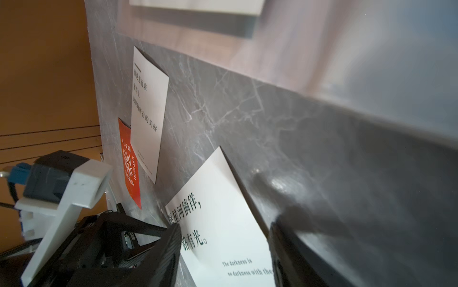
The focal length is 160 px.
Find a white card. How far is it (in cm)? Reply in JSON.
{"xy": [150, 81], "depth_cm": 17.6}
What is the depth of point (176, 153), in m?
0.167
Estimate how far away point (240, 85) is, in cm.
9.7
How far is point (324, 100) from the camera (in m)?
0.068
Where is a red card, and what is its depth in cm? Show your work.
Pixel: (129, 158)
Edges: (126, 125), (134, 202)
Span in pixels = sqrt((134 - 126)^2 + (202 - 125)^2) = 77 px
True span: about 14.5 cm
Depth = focal length * true span / span in pixels = 160 * 14.5 / 77 = 30.1 cm
